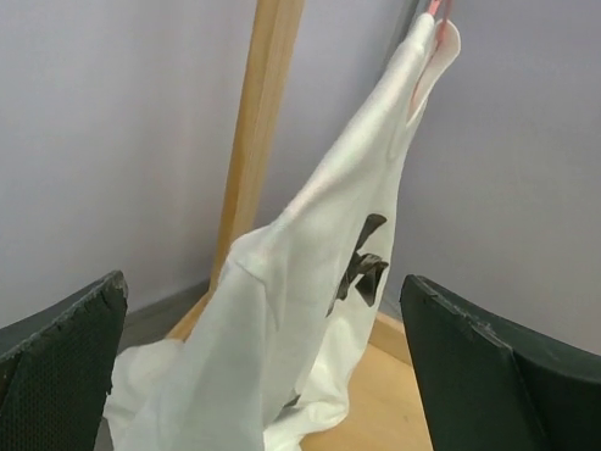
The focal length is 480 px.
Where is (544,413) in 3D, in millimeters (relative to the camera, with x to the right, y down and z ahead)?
(38, 29, 75)

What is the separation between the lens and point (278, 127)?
0.59m

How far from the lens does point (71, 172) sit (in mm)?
433

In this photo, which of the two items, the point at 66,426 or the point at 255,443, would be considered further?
the point at 255,443

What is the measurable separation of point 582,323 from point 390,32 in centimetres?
42.9

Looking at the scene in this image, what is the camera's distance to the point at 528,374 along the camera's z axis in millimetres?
80

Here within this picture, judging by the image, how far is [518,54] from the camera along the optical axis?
539 mm

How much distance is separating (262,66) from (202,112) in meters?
0.22

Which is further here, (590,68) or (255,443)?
(590,68)

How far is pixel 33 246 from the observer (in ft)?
1.49

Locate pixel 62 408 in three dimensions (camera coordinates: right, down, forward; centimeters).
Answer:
(-5.1, 3.9, 9.9)

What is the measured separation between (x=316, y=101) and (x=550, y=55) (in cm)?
26.4

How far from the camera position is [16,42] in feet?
1.10

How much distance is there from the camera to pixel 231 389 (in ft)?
0.61

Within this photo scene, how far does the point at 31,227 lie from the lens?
438 mm

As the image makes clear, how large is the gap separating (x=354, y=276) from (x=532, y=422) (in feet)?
1.28

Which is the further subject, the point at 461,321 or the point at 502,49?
the point at 502,49

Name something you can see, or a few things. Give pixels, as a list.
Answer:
- wooden post [268, 92]
